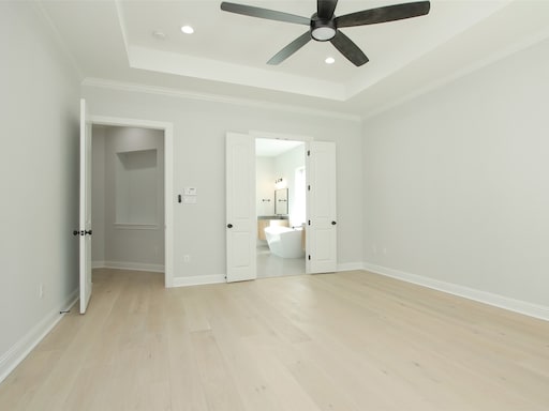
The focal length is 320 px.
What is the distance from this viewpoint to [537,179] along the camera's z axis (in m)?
2.97

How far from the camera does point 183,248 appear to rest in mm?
4719

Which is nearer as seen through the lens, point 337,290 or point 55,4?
point 55,4

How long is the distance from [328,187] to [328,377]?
3.76 metres

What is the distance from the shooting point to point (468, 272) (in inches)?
145

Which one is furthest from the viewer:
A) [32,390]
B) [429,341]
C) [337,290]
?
[337,290]

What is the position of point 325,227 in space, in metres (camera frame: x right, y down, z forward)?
(0.89, 0.38, 5.42)

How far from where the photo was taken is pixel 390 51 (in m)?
3.91

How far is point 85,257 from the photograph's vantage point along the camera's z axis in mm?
3563

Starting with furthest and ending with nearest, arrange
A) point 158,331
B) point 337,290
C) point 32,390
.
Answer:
1. point 337,290
2. point 158,331
3. point 32,390

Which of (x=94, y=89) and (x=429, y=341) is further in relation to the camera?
(x=94, y=89)

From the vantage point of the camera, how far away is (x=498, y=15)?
2.66 metres

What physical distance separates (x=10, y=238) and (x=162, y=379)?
145cm

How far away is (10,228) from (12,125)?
0.73 meters

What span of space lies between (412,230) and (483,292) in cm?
131

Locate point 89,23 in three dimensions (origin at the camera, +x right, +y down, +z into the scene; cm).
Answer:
(-171, -171, 312)

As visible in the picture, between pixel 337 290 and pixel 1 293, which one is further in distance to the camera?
pixel 337 290

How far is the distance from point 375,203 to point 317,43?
280 cm

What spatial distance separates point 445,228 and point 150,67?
14.0 ft

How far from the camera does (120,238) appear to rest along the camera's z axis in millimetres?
6239

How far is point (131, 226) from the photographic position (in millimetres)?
6129

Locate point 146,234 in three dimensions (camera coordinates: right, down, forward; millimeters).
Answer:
(-2318, 539, 6036)

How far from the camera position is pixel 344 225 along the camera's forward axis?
18.4 feet
